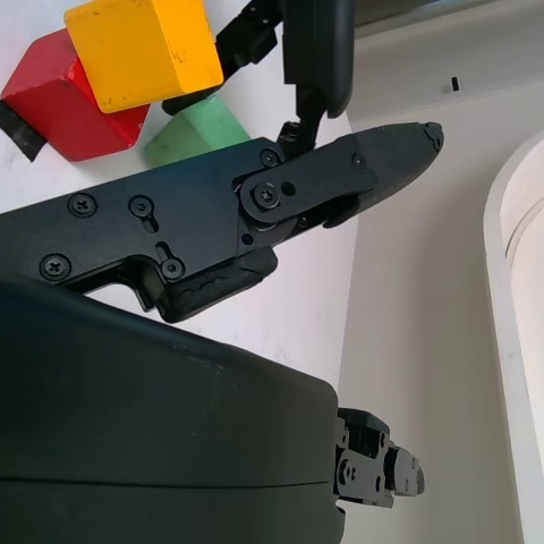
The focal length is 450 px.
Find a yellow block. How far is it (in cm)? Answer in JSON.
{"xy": [146, 51], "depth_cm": 20.4}
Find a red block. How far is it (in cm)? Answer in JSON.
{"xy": [48, 91], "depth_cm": 21.7}
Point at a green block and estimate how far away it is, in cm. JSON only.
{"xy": [206, 127], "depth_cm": 31.8}
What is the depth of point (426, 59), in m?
1.212
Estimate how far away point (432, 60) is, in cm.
119.6
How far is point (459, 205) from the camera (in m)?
0.860
